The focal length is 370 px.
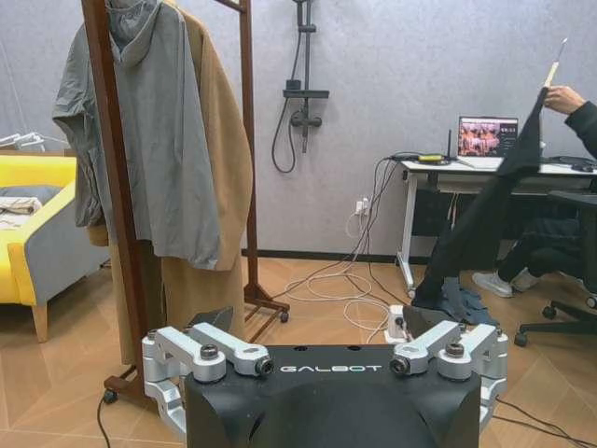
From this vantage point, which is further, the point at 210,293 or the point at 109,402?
the point at 109,402

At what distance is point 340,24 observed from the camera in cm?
215.0

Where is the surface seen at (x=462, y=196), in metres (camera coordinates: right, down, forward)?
(0.949, -0.190, 2.159)

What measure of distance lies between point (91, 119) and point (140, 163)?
203 millimetres

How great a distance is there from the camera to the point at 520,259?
6.378ft

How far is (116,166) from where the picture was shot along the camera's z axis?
0.95m

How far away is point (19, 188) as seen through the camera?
1.88 metres

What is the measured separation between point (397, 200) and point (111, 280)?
6.129 ft

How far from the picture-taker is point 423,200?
7.316 ft

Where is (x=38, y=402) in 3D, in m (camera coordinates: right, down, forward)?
(-0.933, 0.619, 1.290)

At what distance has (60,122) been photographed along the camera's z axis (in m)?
1.00

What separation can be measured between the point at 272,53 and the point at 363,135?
747 millimetres

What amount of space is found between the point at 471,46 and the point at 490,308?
151.2cm

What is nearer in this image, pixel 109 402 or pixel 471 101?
pixel 109 402

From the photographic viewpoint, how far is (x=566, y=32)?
2081mm

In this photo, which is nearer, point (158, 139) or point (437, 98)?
point (158, 139)

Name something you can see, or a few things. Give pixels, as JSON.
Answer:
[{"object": "garment", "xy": [485, 219]}]

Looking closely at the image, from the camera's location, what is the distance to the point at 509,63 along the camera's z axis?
7.047 ft
